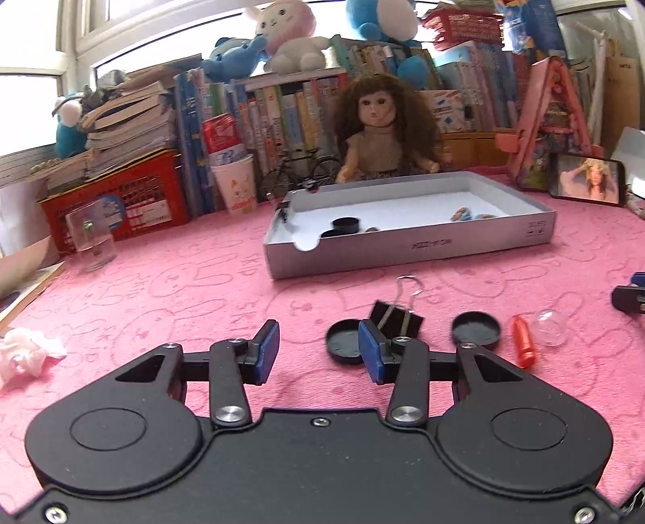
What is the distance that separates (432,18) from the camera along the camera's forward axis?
0.540m

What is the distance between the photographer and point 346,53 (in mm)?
539

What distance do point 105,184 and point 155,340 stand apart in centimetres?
47.7

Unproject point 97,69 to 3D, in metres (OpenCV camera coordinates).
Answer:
(-0.689, -0.568, 0.599)

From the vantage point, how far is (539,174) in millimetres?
412

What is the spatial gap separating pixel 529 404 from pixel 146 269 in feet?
1.348

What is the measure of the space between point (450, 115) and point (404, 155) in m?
0.199

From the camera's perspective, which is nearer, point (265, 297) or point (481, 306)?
point (481, 306)

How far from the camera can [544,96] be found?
1.139 ft

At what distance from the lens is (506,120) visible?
1.976ft

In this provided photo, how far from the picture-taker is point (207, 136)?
46.6cm

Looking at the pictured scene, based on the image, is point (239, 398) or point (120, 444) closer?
point (120, 444)

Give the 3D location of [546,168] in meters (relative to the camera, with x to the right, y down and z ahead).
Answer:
(0.397, -0.150, 0.403)

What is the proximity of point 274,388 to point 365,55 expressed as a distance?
2.180 feet

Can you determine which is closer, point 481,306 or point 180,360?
point 180,360

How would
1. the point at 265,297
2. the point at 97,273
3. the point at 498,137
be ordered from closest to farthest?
the point at 265,297 < the point at 97,273 < the point at 498,137

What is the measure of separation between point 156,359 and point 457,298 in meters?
0.199

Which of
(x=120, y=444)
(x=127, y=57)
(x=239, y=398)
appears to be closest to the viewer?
(x=120, y=444)

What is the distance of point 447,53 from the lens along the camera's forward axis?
22.79 inches

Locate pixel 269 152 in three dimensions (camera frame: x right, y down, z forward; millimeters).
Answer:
(-104, -207, 583)

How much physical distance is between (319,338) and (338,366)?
0.029m

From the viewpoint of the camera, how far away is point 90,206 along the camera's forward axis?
1.245 ft

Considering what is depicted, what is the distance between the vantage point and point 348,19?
1.761ft
